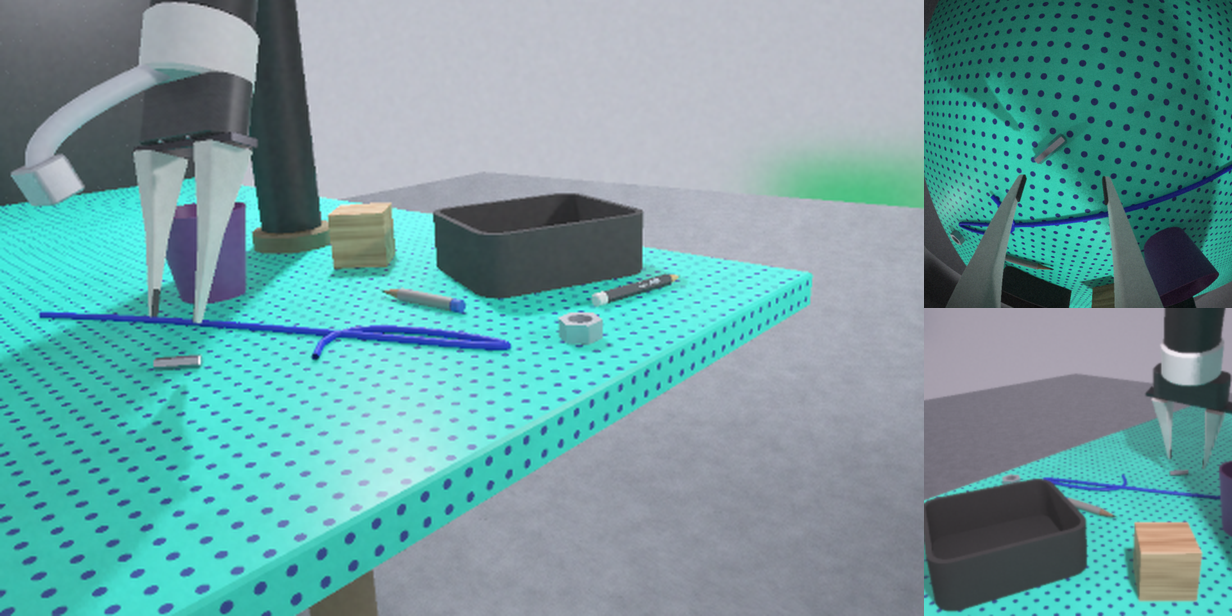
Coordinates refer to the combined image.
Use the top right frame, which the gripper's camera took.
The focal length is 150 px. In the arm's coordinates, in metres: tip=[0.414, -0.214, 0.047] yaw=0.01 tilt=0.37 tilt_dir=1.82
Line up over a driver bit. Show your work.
Driver bit: at (1050, 149)
Spot straight below the gripper: (1069, 162)
Error right in the picture ≈ -0.013 m
Error up in the picture ≈ 0.013 m
Picture right, in the arm's axes = (cos(yaw), sin(yaw)) = (cos(0.01), sin(0.01)) = (1.000, 0.010)
Picture up, in the arm's axes = (-sin(yaw), cos(yaw)) = (-0.010, 1.000)
Move = error right × picture right + error up × picture up = -0.013 × (1.000, 0.010) + 0.013 × (-0.010, 1.000) = (-0.013, 0.013) m
New position = tip + move = (0.414, -0.214) + (-0.013, 0.013) = (0.401, -0.201) m
Distance to move = √((-0.013)² + 0.013²) = 0.018 m
Already lined up (within 0.02 m)? 0.018 < 0.02, so yes
